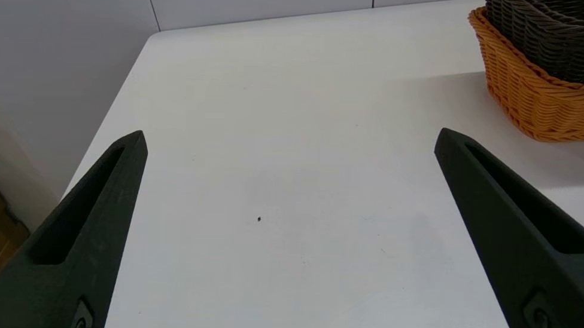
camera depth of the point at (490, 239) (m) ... 0.097
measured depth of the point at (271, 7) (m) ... 0.677
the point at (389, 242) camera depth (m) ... 0.342
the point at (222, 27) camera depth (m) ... 0.679
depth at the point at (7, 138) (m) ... 0.861
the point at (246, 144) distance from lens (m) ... 0.447
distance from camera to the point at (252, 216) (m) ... 0.371
